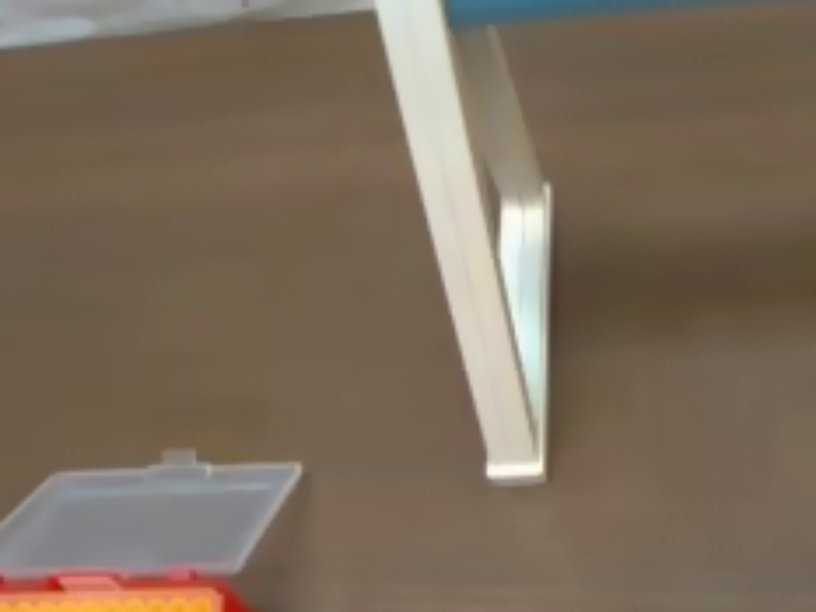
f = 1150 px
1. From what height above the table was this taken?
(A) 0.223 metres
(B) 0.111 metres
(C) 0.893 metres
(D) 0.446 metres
D
